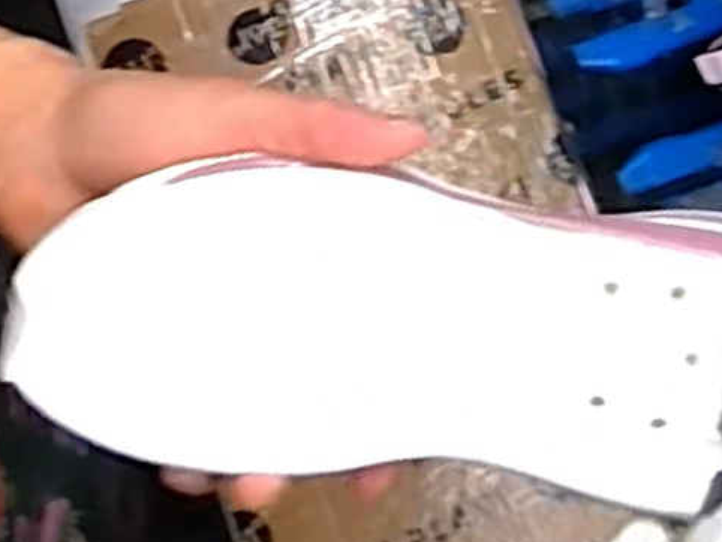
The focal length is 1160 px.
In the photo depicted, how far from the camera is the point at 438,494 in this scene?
24.43 inches

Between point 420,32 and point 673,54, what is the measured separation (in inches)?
6.11

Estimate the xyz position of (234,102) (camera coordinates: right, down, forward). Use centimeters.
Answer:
(-3.4, -4.6, 31.4)

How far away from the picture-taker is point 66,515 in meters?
0.619

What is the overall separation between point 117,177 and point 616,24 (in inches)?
16.40

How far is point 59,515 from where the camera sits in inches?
23.62

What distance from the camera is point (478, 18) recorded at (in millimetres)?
618

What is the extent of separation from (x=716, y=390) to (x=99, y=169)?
17.9 centimetres

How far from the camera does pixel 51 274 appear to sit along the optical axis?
320mm

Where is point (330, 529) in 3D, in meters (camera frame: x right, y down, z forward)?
(-0.015, 0.132, 0.621)

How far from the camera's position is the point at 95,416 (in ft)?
1.074

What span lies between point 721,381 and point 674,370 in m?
0.013

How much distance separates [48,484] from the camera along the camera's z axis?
0.573 metres

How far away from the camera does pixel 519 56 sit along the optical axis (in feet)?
2.028

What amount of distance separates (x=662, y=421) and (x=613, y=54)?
0.381 metres

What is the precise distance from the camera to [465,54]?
0.616 meters

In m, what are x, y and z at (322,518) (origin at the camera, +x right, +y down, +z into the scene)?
(-0.019, 0.127, 0.622)
